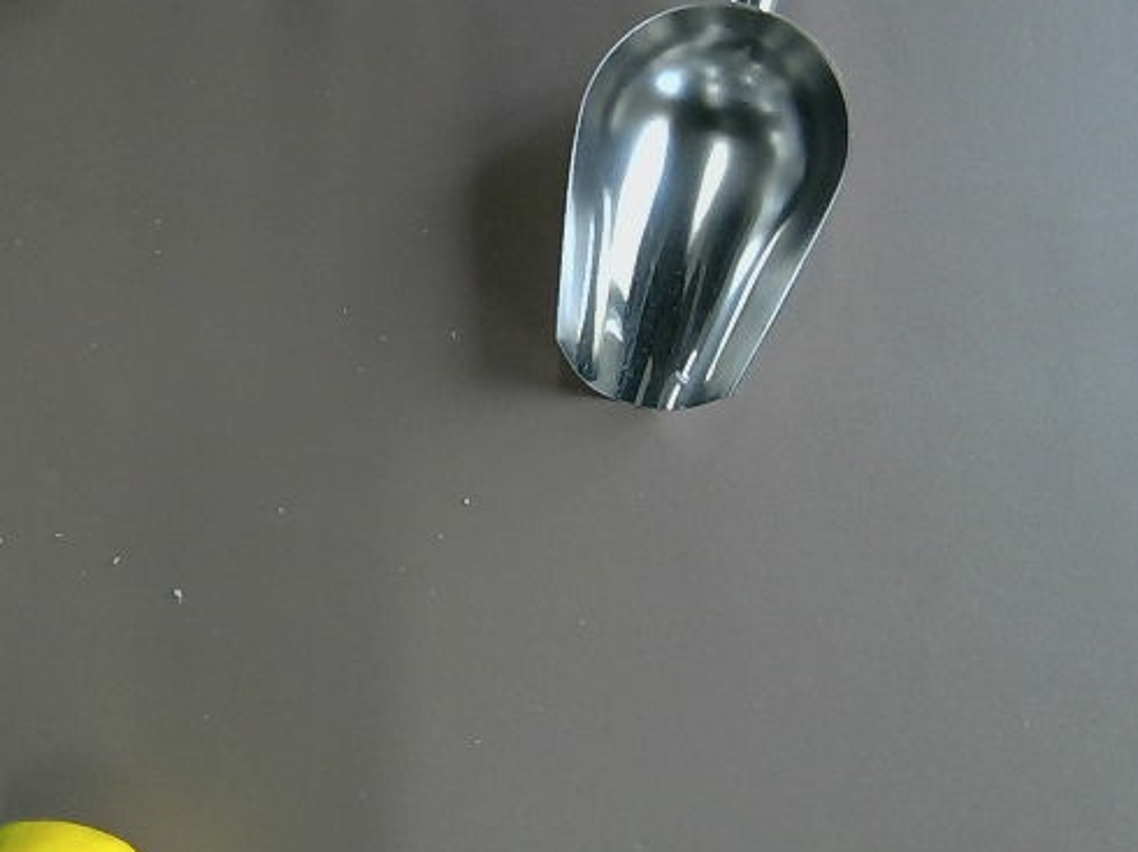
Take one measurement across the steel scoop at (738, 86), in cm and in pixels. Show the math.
Real size ~ 8.7 cm
Edge pixels: (600, 63), (845, 104)
Size in the image = sqrt((845 - 600)**2 + (104 - 63)**2) = 248 px
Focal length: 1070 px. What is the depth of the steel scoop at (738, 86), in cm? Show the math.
Distance from the camera = focal length * real size / size in the image = 1070 * 8.7 / 248 = 37.5 cm
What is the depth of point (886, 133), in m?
0.42
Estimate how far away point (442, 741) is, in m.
0.39
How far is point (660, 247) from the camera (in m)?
0.40
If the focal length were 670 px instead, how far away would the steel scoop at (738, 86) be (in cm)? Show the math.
Distance from the camera = focal length * real size / size in the image = 670 * 8.7 / 248 = 23.5 cm
